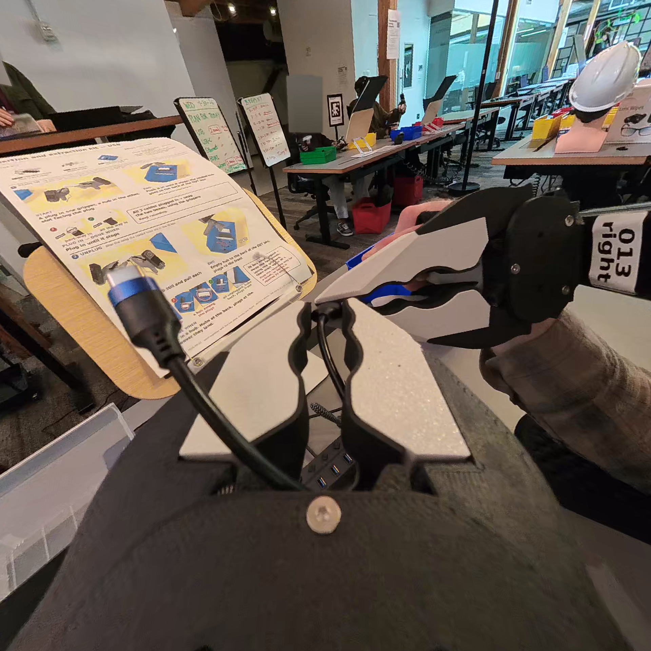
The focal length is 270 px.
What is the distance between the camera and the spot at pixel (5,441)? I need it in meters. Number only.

1.437

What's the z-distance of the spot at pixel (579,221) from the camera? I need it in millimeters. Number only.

158

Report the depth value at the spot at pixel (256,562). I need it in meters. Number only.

0.043

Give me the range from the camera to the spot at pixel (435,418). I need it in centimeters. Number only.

7.1

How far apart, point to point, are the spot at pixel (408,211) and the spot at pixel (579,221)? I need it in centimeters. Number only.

9.7

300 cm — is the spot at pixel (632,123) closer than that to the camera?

Yes

